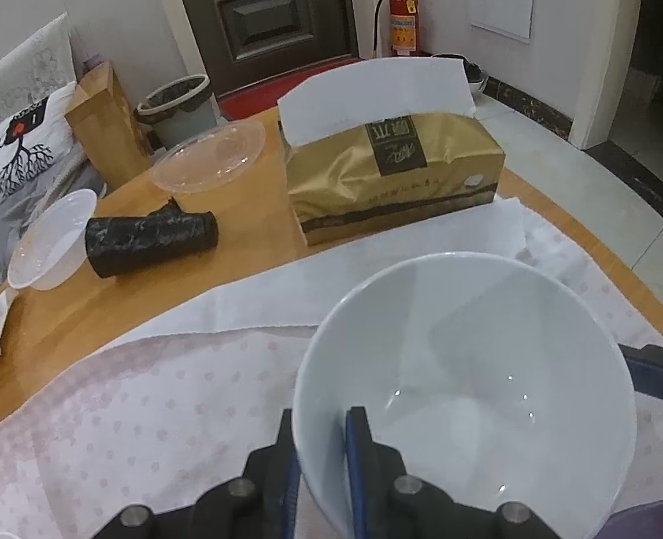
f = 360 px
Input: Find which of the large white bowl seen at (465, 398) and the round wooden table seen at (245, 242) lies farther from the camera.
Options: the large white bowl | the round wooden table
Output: the round wooden table
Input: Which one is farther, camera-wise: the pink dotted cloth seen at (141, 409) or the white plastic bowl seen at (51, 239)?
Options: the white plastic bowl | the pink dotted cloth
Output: the white plastic bowl
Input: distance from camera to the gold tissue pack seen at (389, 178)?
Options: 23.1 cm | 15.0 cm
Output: 23.1 cm
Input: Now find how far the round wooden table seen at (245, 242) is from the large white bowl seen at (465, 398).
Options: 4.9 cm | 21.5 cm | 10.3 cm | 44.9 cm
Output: 21.5 cm
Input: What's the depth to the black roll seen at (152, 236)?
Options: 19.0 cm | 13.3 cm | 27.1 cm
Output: 27.1 cm
